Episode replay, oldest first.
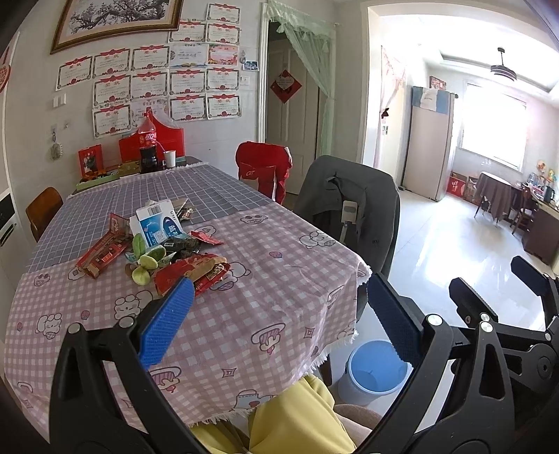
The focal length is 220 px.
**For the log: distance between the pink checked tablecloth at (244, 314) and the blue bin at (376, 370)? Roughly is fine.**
Around 823 millimeters.

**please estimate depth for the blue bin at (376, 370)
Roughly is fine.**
Around 695 millimeters.

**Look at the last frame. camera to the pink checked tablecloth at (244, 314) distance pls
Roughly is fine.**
Around 285 millimeters.

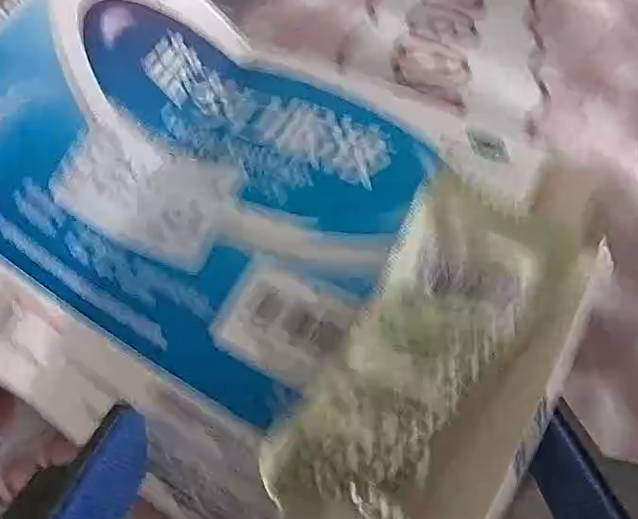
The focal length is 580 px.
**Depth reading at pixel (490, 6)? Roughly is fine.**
Around 166 millimeters.

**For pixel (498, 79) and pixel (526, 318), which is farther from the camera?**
Pixel (498, 79).

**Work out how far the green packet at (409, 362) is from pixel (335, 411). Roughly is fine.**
Around 16 millimeters.

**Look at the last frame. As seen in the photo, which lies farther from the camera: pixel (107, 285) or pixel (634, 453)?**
Pixel (107, 285).

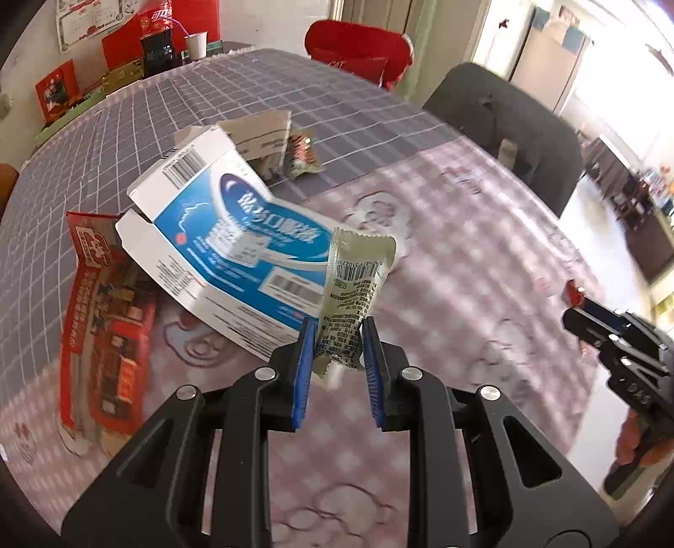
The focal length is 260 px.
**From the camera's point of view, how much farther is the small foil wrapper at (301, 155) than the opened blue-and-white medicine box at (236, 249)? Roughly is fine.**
Around 60 millimeters.

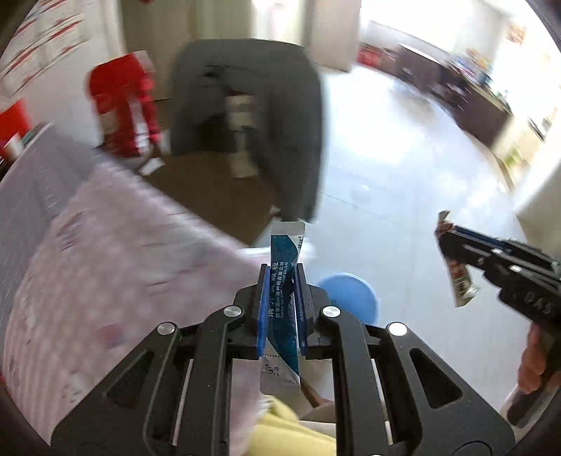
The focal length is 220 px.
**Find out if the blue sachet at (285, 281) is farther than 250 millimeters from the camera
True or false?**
False.

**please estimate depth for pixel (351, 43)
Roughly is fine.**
Around 2169 millimeters.

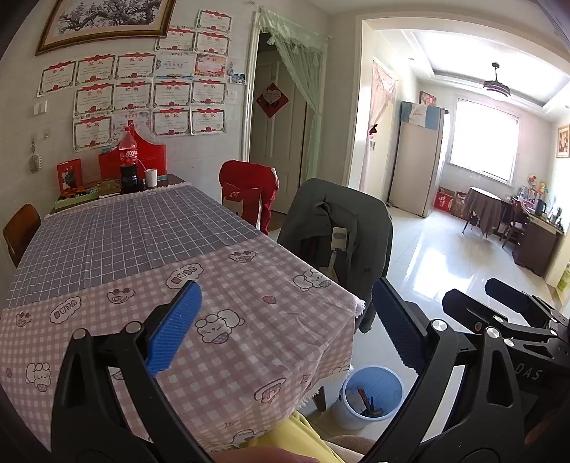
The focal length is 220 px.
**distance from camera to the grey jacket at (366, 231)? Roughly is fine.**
Around 781 millimeters.

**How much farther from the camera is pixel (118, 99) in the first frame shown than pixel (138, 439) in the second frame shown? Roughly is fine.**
816 millimeters.

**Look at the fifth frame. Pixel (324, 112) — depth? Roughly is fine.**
Around 2110 millimeters.

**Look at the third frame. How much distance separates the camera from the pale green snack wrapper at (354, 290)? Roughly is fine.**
Around 116 millimeters.

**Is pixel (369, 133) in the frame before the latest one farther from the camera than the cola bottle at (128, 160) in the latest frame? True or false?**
True.

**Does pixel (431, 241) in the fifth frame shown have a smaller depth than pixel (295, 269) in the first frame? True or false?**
False.

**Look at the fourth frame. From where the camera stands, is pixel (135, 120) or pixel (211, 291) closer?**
Pixel (211, 291).

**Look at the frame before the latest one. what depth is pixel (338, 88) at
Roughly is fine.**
Around 2105 millimeters.

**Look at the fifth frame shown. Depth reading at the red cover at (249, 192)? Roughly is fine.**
Around 1145 millimeters.

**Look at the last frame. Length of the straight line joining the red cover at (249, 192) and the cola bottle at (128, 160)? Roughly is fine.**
Around 662 millimeters.

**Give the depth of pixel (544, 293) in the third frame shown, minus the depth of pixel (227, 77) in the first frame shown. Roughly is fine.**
-1128 millimeters.

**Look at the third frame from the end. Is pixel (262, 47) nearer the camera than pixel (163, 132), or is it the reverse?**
Pixel (163, 132).

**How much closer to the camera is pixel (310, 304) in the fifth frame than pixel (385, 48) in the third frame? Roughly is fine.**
258 millimeters.

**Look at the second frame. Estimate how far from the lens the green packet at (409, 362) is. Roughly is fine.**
Around 105 millimeters.

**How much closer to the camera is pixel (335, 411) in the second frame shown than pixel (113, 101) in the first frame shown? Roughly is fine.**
801 millimeters.

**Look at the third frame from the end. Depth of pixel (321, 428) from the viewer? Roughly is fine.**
Around 131 millimeters.

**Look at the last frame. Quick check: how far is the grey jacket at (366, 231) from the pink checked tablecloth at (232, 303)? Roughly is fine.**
Around 583 millimeters.

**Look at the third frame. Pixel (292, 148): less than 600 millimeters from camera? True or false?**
True.

